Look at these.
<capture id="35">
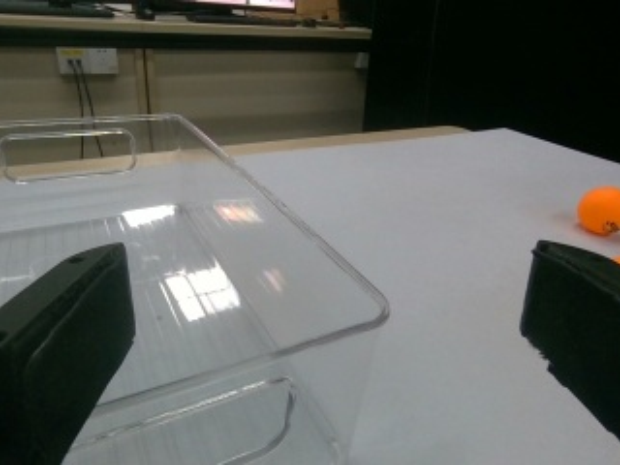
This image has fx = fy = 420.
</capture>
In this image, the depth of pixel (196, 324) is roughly 22.3 cm.
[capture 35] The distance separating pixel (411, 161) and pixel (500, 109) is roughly 79.0 cm.
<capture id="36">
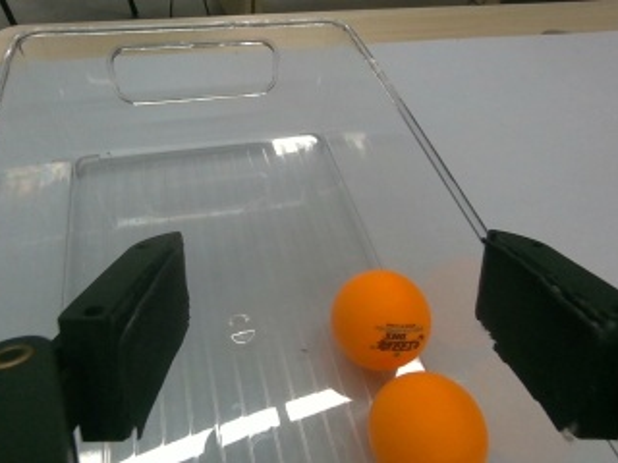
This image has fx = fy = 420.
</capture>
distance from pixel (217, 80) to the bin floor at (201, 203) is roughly 11.4 cm
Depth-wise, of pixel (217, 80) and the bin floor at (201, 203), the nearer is the bin floor at (201, 203).
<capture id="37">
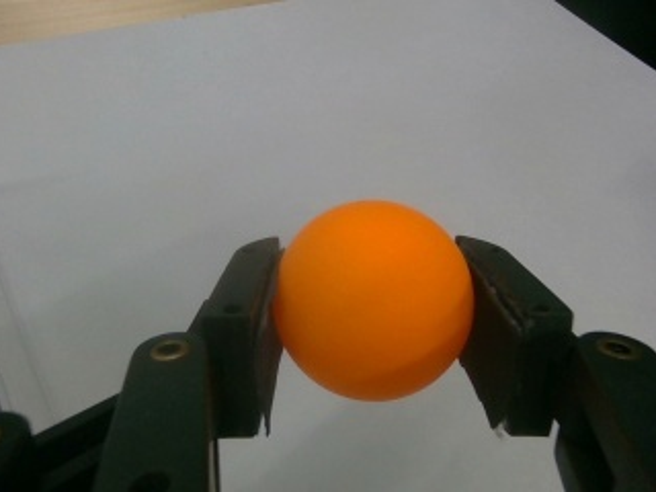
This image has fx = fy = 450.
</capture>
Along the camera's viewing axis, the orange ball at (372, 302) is 6.2 cm out.
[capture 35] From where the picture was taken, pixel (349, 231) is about 33.5 cm away.
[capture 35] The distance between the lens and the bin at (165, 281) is 25.1 cm.
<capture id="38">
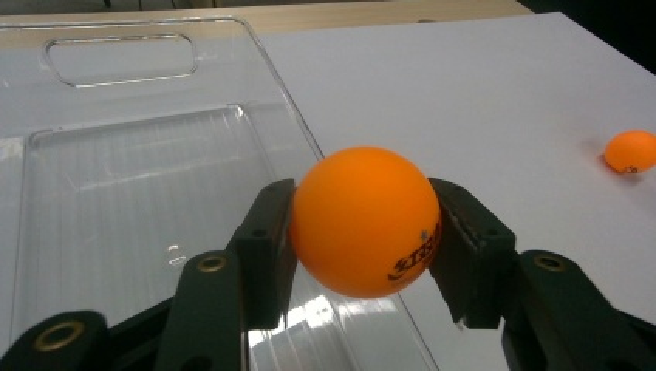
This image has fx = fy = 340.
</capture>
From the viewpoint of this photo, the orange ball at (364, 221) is 6.6 cm away.
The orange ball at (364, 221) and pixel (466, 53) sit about 41.6 cm from each other.
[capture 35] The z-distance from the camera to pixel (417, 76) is 140.0 cm.
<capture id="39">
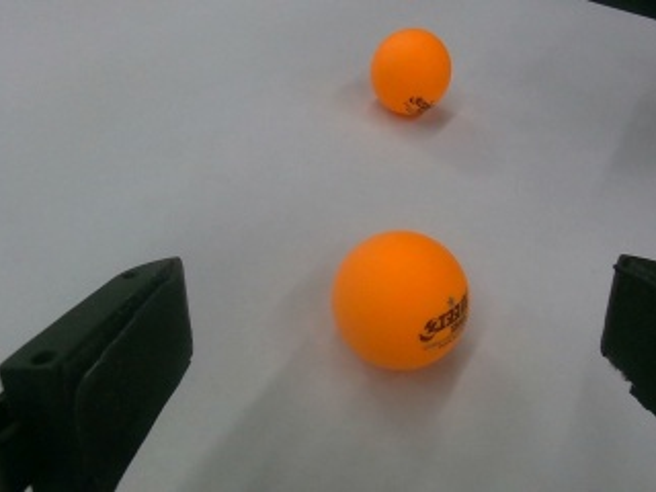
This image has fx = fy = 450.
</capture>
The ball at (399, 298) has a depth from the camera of 11.1 cm.
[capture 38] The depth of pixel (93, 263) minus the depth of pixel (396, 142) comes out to -10.3 cm.
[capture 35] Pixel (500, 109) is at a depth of 114.6 cm.
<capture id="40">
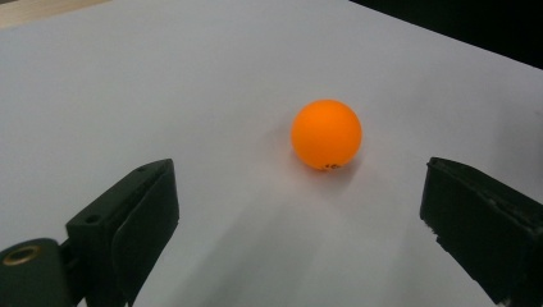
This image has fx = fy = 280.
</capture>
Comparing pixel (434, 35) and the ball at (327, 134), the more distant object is pixel (434, 35).
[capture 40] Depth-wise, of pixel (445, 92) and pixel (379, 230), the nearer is pixel (379, 230).
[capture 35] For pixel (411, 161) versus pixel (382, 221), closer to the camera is pixel (382, 221).
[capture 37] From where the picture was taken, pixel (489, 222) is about 27.5 cm away.
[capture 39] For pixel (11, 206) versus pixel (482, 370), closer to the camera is pixel (482, 370).
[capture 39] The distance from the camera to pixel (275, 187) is 18.7 cm.
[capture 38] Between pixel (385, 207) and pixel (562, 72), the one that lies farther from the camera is pixel (562, 72).
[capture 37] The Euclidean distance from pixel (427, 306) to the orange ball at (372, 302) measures 0.8 cm.
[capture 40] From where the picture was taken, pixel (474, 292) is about 13.1 cm away.
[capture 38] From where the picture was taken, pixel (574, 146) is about 33.5 cm away.
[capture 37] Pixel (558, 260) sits 26.9 cm from the camera.
